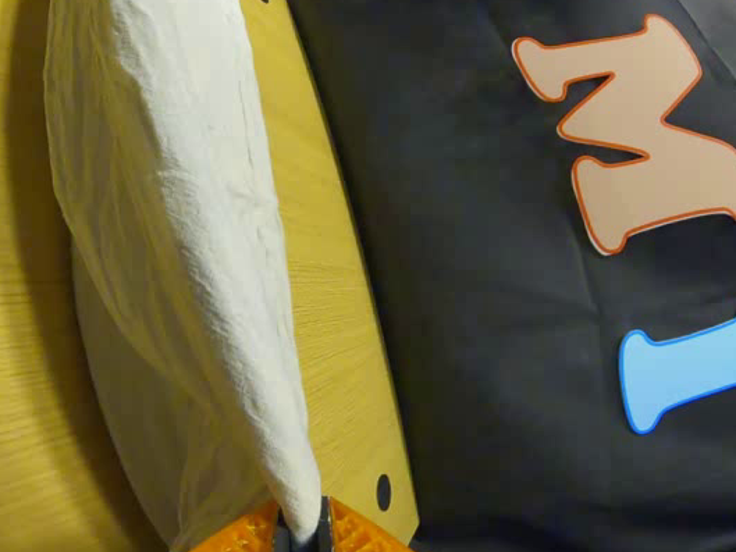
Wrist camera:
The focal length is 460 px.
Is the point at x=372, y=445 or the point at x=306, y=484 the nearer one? point at x=306, y=484
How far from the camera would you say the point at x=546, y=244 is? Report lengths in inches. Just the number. 23.5
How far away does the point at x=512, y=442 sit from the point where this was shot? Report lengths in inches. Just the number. 23.9
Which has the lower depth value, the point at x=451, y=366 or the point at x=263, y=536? point at x=263, y=536
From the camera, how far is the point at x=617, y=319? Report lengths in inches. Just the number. 21.8
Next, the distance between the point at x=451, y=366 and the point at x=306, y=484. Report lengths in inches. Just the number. 22.3
